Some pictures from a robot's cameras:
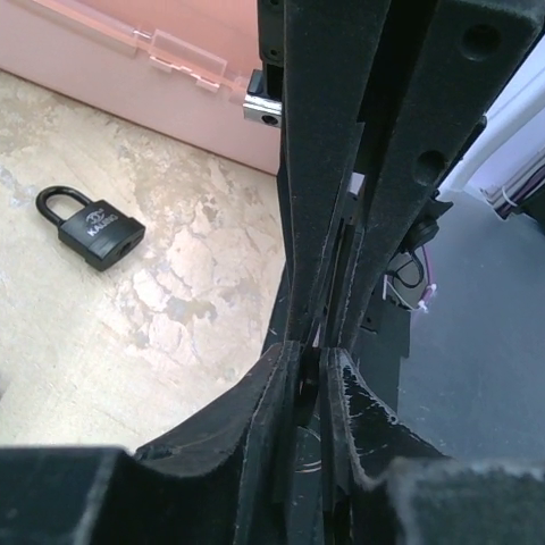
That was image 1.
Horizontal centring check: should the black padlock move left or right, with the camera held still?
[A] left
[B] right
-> [B]
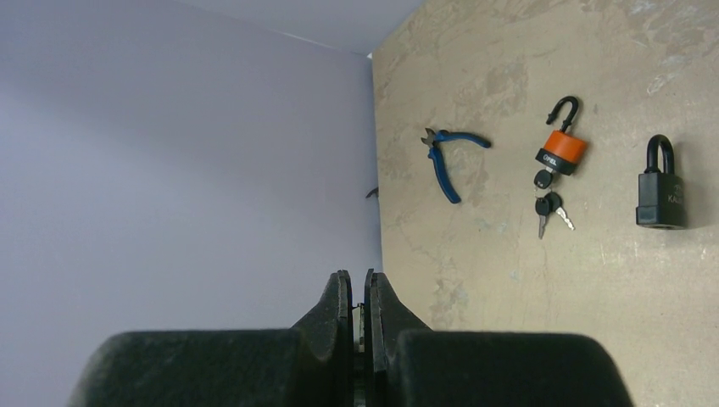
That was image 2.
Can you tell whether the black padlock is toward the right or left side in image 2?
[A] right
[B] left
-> [A]
